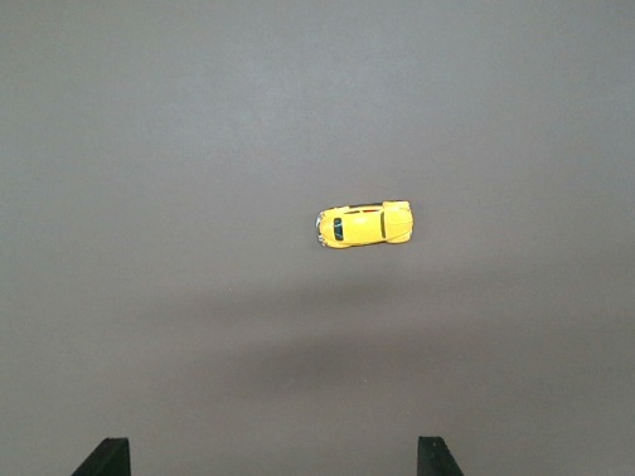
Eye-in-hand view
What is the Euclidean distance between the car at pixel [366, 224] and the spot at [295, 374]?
Around 207 millimetres
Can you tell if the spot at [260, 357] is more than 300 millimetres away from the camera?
Yes
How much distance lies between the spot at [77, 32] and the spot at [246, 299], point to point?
Around 355 millimetres
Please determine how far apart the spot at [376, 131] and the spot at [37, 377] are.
Around 512 millimetres
